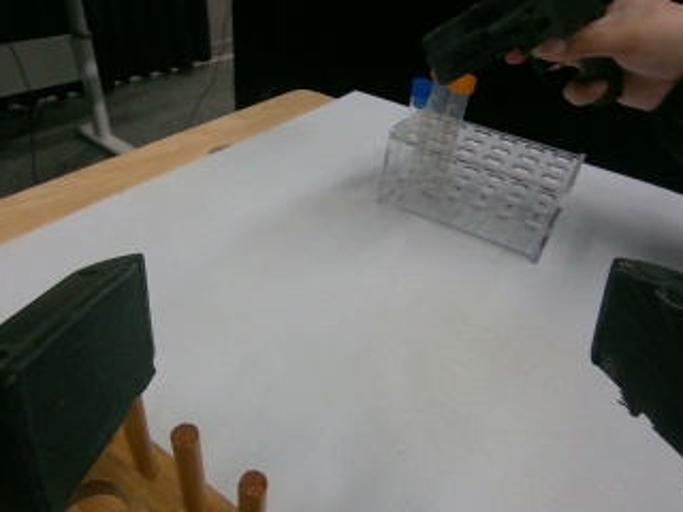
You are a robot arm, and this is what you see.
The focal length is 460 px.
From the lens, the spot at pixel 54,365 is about 6.1 cm away.
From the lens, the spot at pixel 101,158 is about 169.0 cm away.
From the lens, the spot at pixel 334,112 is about 62.0 cm away.
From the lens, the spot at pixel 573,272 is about 39.3 cm away.
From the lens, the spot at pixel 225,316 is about 31.1 cm away.
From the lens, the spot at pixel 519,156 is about 40.1 cm away.
